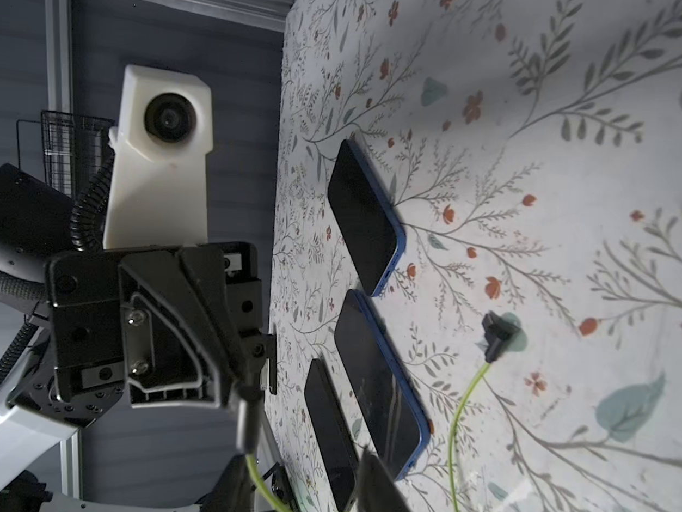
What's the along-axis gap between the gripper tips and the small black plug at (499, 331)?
about 9.3 centimetres
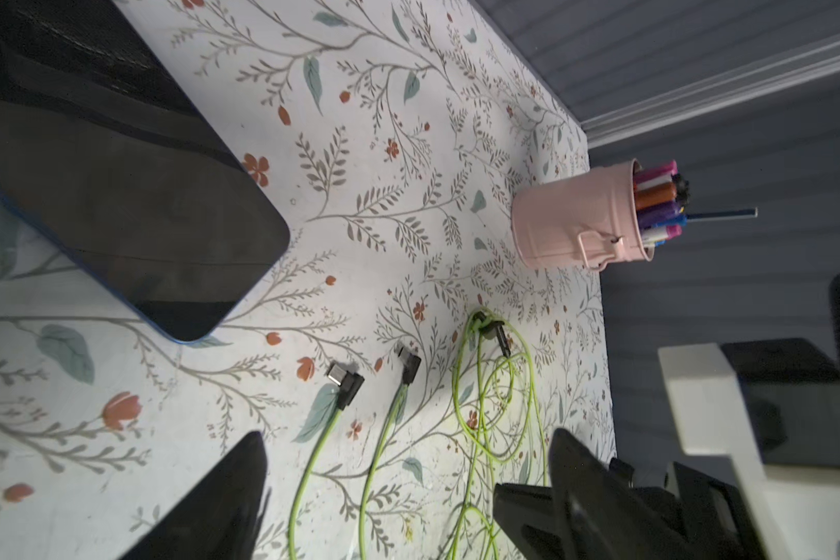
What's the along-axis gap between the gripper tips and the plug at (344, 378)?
about 8.5 centimetres
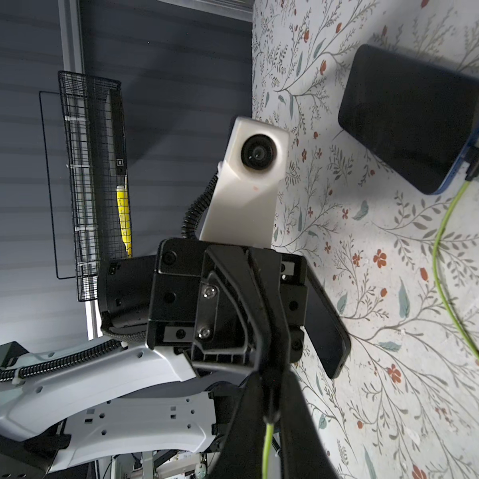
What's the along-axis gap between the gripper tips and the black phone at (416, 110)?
about 15.8 centimetres
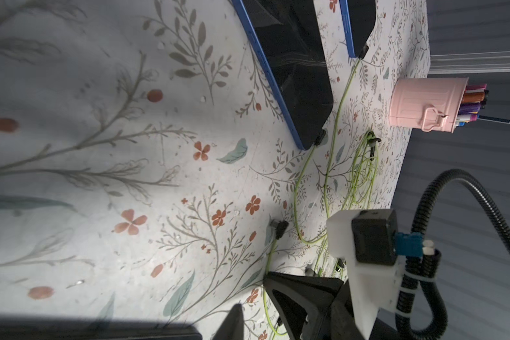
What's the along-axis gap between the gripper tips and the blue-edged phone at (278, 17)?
about 12.8 centimetres
